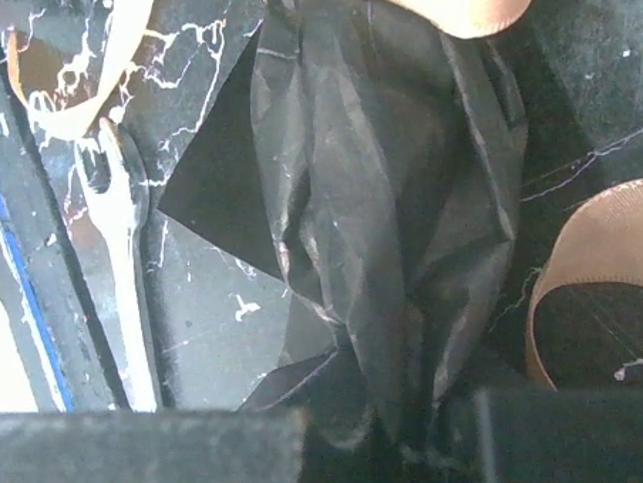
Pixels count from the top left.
**the depth at point [350, 180]?**
around 8.2 centimetres

**Relative to point [309, 281], how far back does point [218, 193] sit?**
around 2.7 centimetres

**Does point [586, 309] appear deeper in the image than point [262, 163]?**
yes

**Estimate the distance that separates point [586, 309] and point [565, 255].**
around 1.2 centimetres

**Out of point [565, 255] and point [120, 14], which is closer in?**
point [565, 255]

**Quick check: how far is point [262, 163] from point [120, 14]?**
around 17.2 centimetres

**How far does point [350, 180] sit from point [218, 193]?**
around 4.2 centimetres

